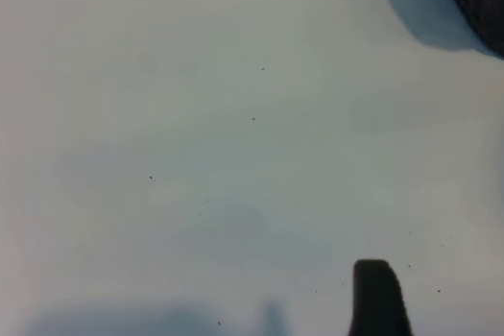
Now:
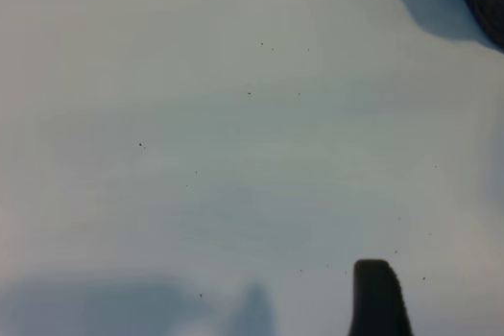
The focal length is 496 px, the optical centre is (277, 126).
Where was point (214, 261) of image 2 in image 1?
[229, 285]
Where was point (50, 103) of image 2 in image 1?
[61, 139]
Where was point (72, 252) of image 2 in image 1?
[90, 284]
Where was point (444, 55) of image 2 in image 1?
[443, 65]
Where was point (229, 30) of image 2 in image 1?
[230, 55]
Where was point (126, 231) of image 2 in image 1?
[141, 261]
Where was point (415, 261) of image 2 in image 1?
[427, 273]
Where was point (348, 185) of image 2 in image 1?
[356, 201]
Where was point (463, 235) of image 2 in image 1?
[473, 244]
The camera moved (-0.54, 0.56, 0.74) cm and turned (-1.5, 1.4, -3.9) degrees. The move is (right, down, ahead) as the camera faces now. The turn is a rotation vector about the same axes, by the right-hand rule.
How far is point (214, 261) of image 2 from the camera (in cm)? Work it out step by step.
Match in image 1: (229, 285)
Lens distortion: small
Without the rotation = (229, 285) rotated by (1.5, -1.4, 3.9) degrees = (207, 267)
Disparity in x = 207 − 214 = -7 px, too small to triangulate
Depth ≈ 31.5 cm
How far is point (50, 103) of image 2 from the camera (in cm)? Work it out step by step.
Match in image 1: (61, 139)
Lens distortion: small
Without the rotation = (61, 139) rotated by (1.5, -1.4, 3.9) degrees = (46, 111)
Disparity in y = 111 − 103 = 8 px, too small to triangulate
Depth ≈ 36.6 cm
